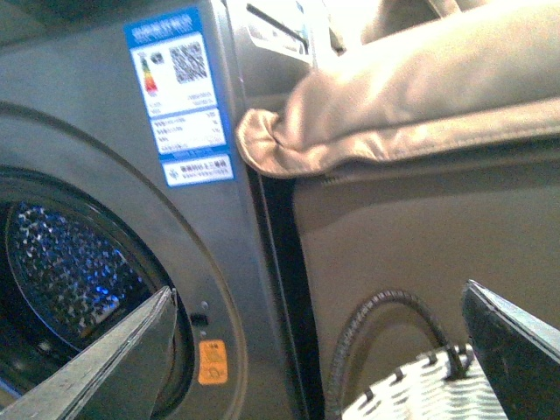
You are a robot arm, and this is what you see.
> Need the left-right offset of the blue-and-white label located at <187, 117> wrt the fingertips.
Left by 8 centimeters
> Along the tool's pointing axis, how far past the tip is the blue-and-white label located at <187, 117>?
20 centimeters
